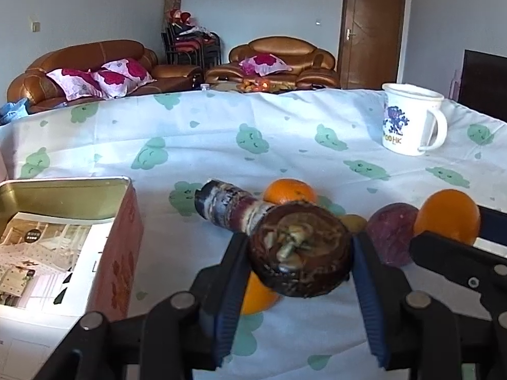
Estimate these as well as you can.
Input: Sliding the dark brown fruit at pixel column 299, row 244 away from the purple fruit at pixel column 390, row 223? Push it left or right, as the camera sees it?
Output: Left
Input: With the gripper at the image centre, which of its sides is more likely to bump the purple fruit at pixel column 390, row 223, left or right?
Output: Right
